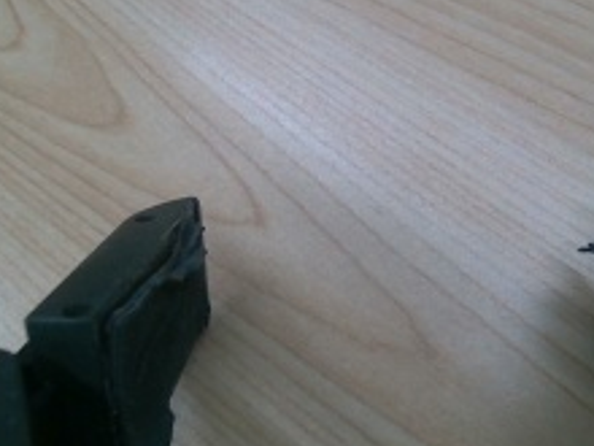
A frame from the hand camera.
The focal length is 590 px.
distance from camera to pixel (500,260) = 11 cm.
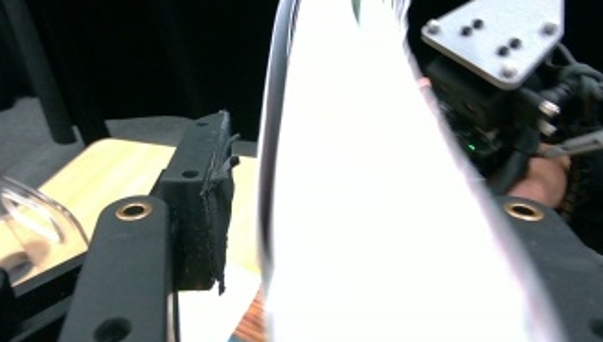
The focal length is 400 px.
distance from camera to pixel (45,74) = 128 cm.
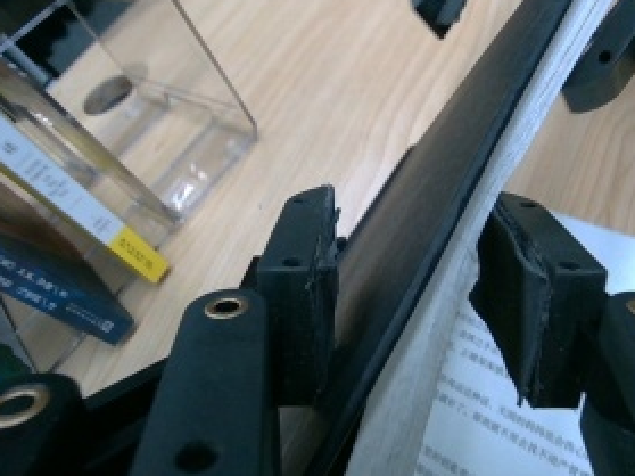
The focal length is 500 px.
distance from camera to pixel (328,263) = 9 cm.
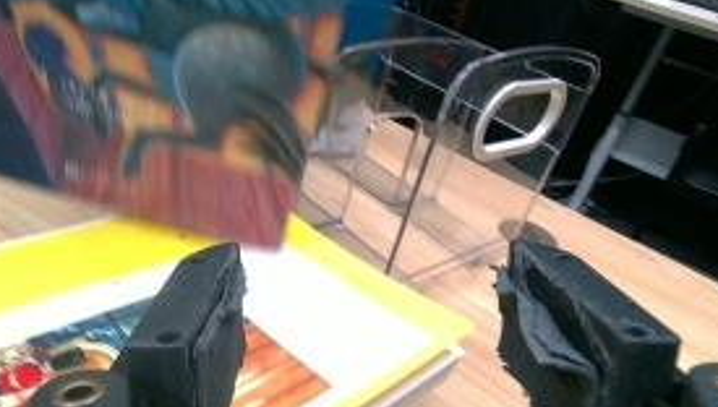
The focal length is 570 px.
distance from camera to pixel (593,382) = 7 cm.
